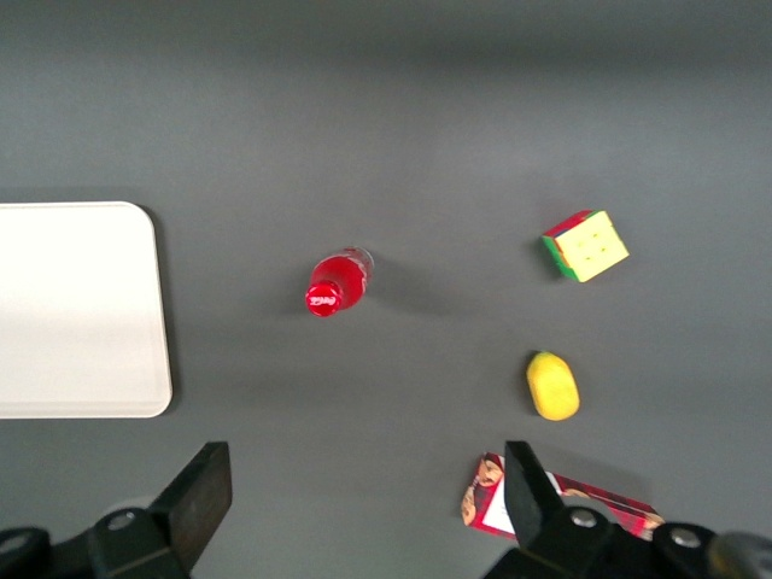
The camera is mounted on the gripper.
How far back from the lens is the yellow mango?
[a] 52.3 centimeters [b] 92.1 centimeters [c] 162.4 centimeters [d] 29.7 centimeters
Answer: [a] 52.3 centimeters
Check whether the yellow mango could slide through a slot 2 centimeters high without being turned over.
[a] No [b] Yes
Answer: [a] No
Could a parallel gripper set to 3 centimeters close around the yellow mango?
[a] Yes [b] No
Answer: [b] No
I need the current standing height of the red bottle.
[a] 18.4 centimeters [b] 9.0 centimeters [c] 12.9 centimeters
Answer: [a] 18.4 centimeters
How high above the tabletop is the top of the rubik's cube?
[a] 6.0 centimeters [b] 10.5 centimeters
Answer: [a] 6.0 centimeters
